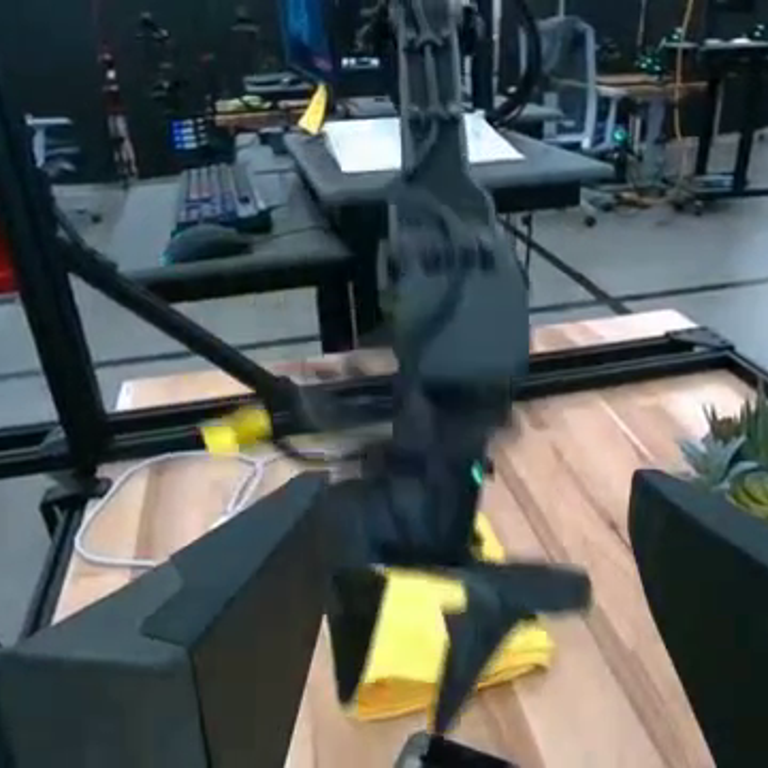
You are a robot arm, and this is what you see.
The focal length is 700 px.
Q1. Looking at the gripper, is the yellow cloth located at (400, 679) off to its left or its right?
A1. left

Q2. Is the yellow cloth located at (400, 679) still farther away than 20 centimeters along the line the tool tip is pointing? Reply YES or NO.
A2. YES

